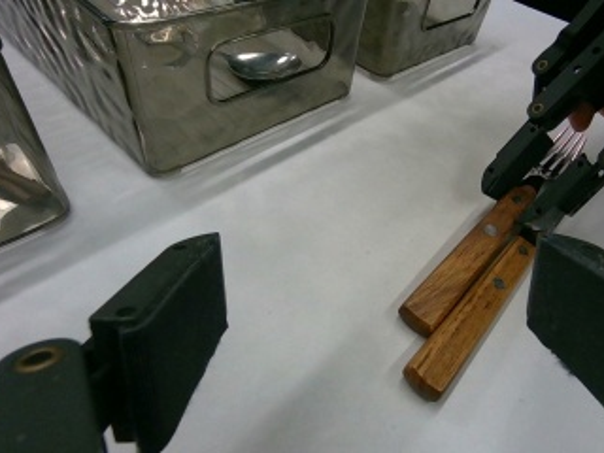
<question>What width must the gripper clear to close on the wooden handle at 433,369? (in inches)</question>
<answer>Roughly 0.6 inches.</answer>
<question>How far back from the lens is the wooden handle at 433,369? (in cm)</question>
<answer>Maybe 14.6 centimeters.</answer>
